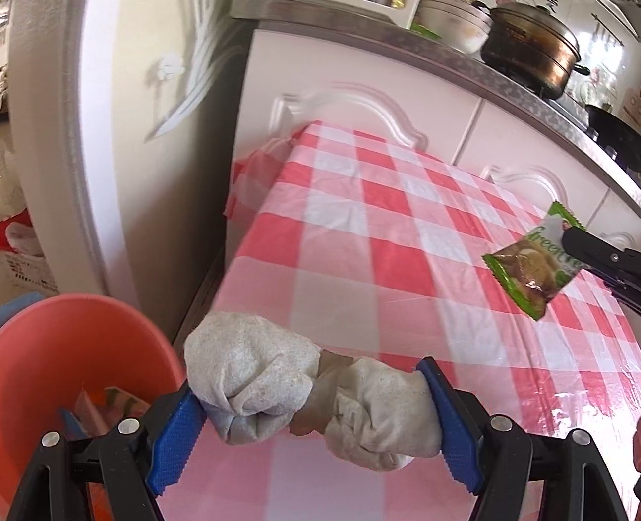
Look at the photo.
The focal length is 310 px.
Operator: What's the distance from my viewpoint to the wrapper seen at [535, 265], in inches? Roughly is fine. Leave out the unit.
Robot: 6
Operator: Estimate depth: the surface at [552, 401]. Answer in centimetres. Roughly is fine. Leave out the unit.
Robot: 17
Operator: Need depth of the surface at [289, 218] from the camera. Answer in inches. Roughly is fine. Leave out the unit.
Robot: 10
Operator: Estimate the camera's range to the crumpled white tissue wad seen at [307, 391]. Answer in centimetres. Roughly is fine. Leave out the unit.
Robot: 9
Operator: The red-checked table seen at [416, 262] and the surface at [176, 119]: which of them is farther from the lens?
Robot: surface at [176, 119]
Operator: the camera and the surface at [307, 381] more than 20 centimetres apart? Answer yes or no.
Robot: no
